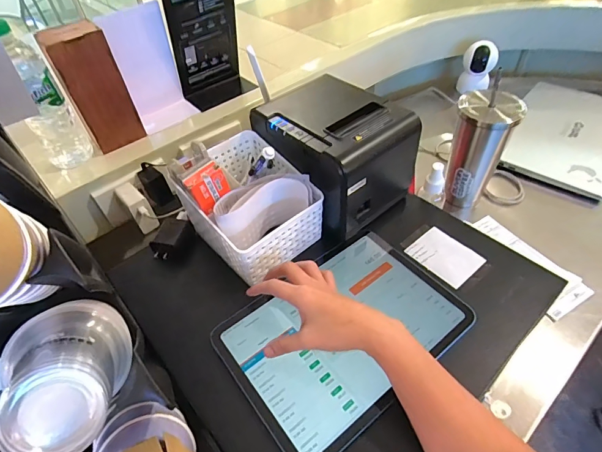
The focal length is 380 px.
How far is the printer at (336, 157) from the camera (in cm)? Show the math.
Endpoints: (301, 85), (384, 213)
Actual span ≈ 20.9 cm
Span in the image = √((384 - 301)² + (213 - 85)²) = 153 px
Distance from the camera = focal length · actual span / span in the image = 380 · 20.9 / 153 = 51.9 cm
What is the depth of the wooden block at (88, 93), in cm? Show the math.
Endpoints: (63, 24), (124, 146)
Actual span ≈ 20.3 cm
Span in the image = √((124 - 63)² + (146 - 24)²) = 136 px
Distance from the camera = focal length · actual span / span in the image = 380 · 20.3 / 136 = 56.7 cm
